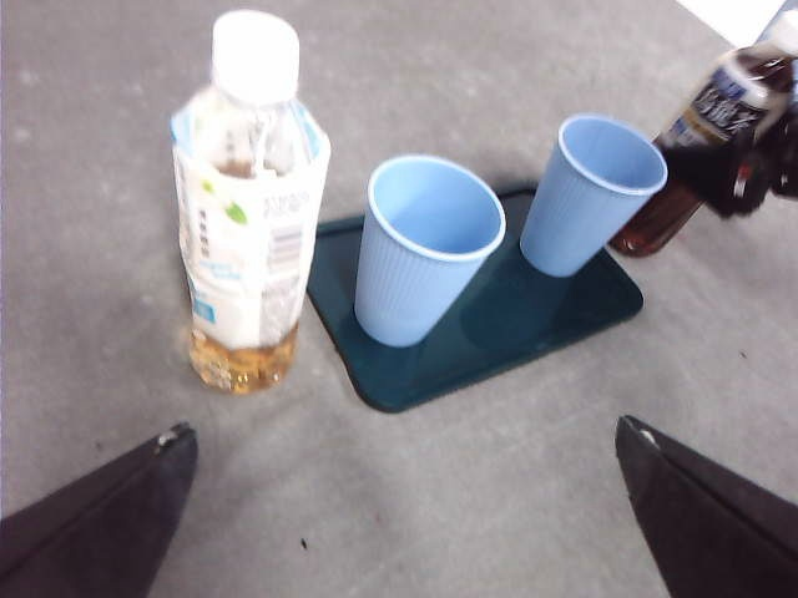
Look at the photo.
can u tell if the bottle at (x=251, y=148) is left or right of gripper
Confirmed: left.
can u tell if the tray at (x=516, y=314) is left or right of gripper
Confirmed: right.
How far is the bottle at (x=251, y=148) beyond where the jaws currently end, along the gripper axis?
Approx. 122 mm.
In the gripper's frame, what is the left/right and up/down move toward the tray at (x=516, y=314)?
Go 83 mm right and 93 mm down.
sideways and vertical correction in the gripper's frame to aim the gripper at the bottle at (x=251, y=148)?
Move 62 mm left and 49 mm up.
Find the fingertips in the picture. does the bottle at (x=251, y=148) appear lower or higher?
In the picture, the bottle at (x=251, y=148) appears higher than the fingertips.
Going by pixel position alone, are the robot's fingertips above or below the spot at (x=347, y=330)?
The robot's fingertips appear below the spot at (x=347, y=330) in the picture.
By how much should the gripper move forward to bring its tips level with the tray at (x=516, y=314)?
302 mm ahead.
